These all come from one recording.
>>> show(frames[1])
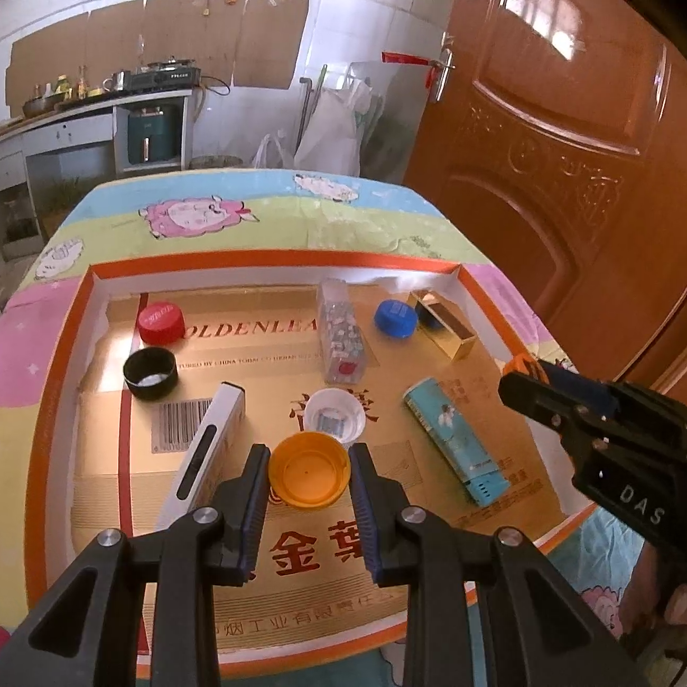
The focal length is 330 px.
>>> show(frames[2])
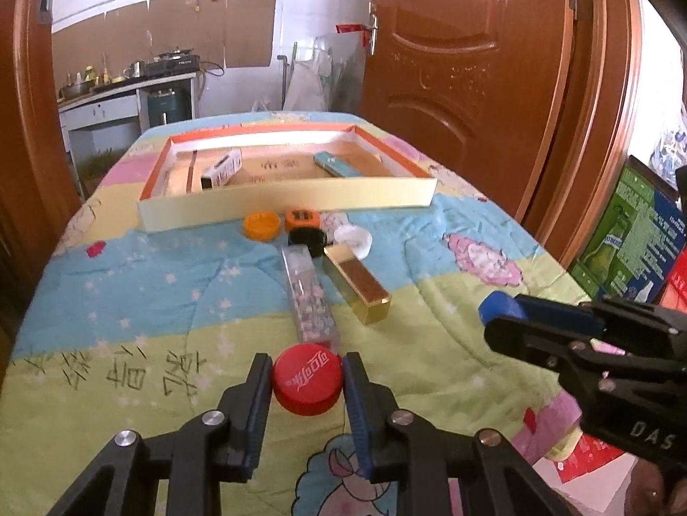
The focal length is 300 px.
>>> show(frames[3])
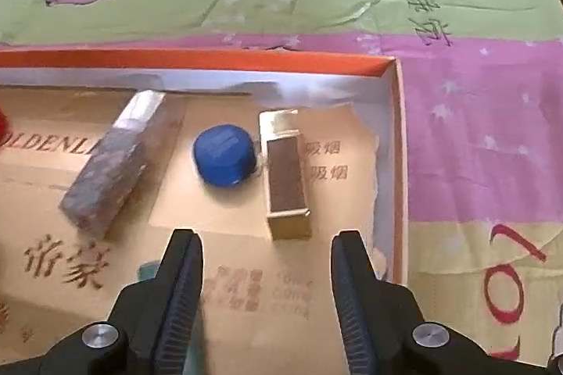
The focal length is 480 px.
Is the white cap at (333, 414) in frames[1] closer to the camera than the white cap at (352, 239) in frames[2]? Yep.
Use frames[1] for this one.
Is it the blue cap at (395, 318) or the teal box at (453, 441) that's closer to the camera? The teal box.
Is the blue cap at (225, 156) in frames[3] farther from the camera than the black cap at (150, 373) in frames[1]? Yep.
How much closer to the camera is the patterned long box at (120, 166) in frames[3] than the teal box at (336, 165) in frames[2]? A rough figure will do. 4 inches.
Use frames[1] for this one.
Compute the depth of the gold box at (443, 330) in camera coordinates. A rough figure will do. Around 8 inches.
